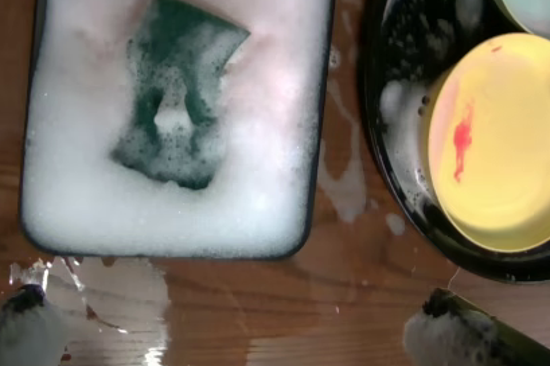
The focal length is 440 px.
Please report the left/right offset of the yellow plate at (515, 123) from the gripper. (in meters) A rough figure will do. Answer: right 0.25
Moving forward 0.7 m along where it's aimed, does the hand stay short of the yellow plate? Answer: No
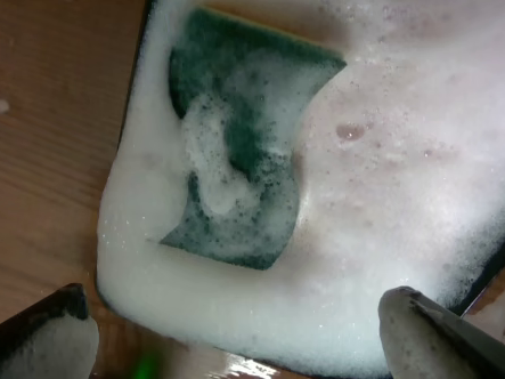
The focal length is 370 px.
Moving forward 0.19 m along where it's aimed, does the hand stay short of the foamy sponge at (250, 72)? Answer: No
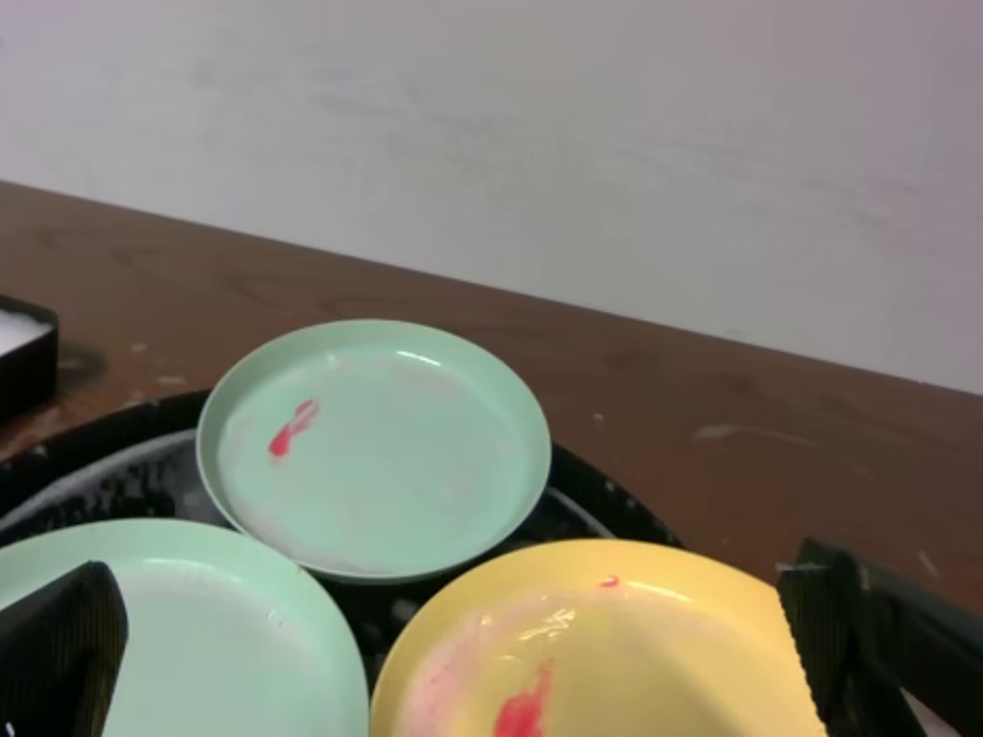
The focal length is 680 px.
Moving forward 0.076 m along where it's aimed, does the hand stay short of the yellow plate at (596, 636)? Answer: Yes
